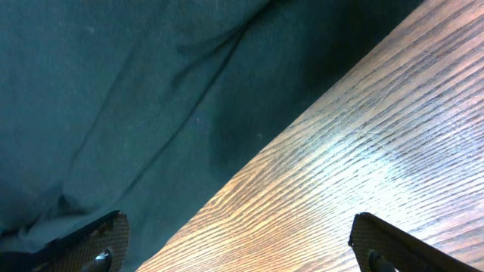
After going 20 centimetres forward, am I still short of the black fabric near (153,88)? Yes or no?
No

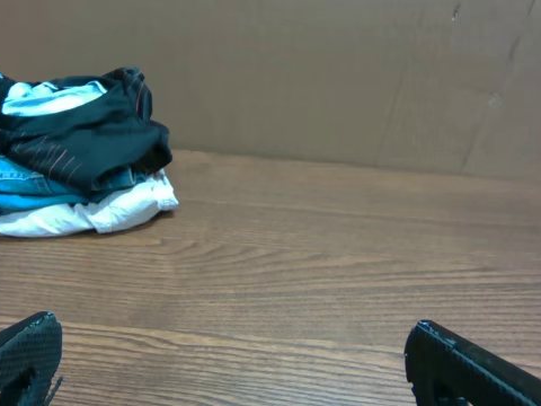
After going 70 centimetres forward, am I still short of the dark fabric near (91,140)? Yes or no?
No

